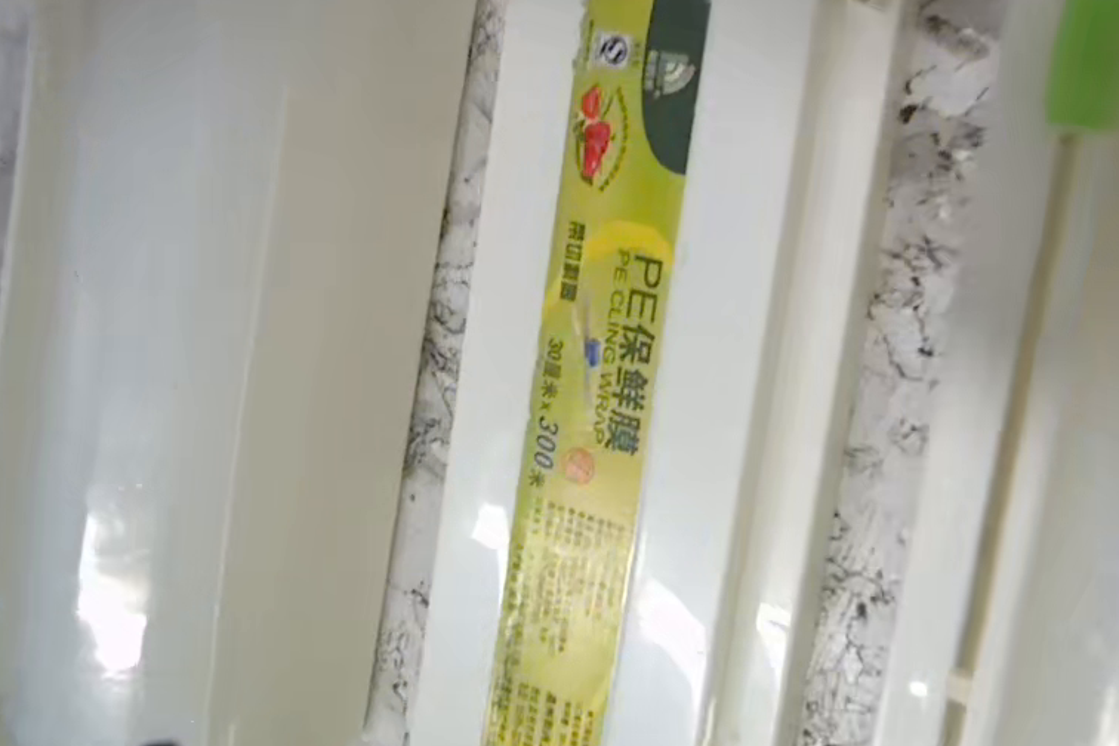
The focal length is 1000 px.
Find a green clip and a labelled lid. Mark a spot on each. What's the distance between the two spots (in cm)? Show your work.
Green clip: at (1094, 43), depth ≈ 14.0 cm
Labelled lid: at (635, 390), depth ≈ 21.7 cm
Offset in the image plane ≈ 8.8 cm
Depth offset = 21.7 - 14.0 = 7.7 cm
Straight-line distance = √(offset in the image plane² + depth offset²) = √(8.8² + 7.7²) = 11.7 cm
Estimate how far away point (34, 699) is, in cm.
22.6
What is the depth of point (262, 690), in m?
0.243
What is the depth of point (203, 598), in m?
0.226
